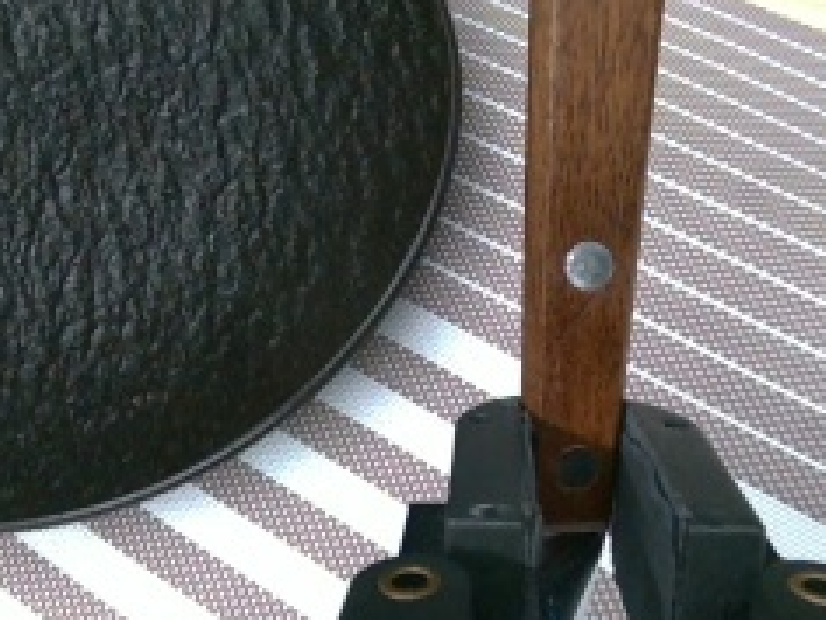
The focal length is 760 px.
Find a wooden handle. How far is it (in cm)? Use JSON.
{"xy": [593, 22], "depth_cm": 7.2}
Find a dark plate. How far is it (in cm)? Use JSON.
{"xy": [103, 183], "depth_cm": 21.1}
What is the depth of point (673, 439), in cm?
8.8
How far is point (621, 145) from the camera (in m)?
0.08
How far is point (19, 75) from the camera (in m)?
0.22
